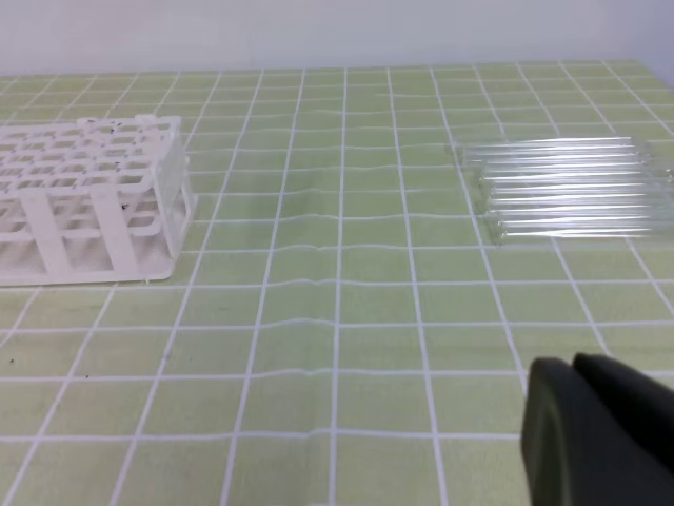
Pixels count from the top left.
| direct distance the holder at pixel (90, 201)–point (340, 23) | 43.7 centimeters |
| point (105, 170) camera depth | 39.6 centimeters |
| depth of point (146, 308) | 38.6 centimeters |
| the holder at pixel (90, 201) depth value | 37.6 centimeters |
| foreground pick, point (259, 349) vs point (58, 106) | point (259, 349) |
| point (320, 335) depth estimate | 35.9 centimeters |
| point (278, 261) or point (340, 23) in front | point (278, 261) |
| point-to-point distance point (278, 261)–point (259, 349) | 8.3 centimeters |
